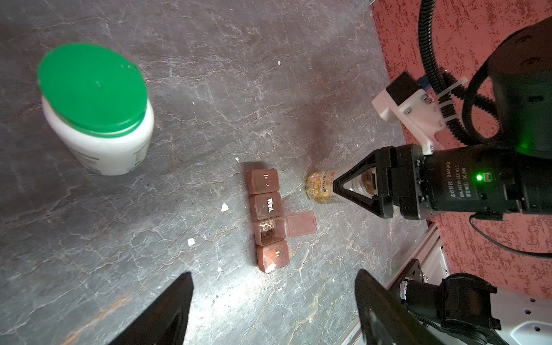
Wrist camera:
1. When laying out callouts, which side of the lid near column 93, row 86, right or left, is nearer the gripper?
right
2. The white bottle near column 96, row 107 never gets reached by a sideways scan starting at the image centre if the scan goes which way, right or left?
right
